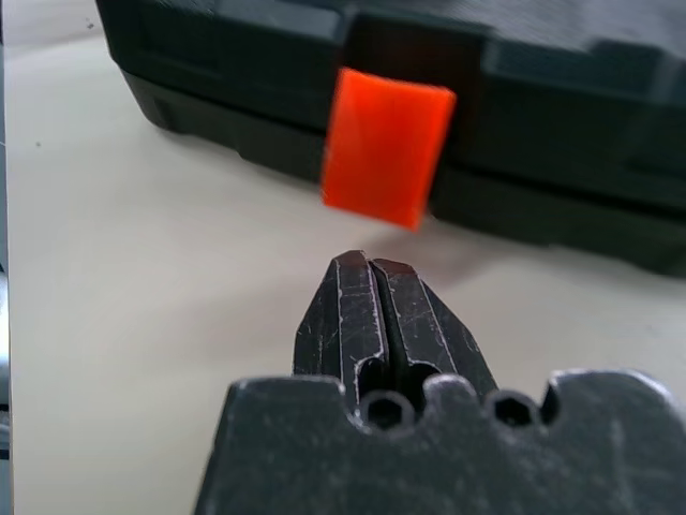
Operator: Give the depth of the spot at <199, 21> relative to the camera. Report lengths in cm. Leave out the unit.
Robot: 13
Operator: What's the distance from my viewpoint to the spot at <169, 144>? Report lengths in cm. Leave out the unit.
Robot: 17
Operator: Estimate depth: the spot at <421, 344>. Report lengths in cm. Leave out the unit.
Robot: 6
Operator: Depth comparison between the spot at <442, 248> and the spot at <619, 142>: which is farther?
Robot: spot at <442, 248>
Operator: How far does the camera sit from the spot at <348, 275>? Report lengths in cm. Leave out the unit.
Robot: 8
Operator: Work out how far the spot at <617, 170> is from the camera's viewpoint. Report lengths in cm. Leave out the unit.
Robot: 11
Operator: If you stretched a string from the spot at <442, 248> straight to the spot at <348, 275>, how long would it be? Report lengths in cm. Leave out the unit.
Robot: 6
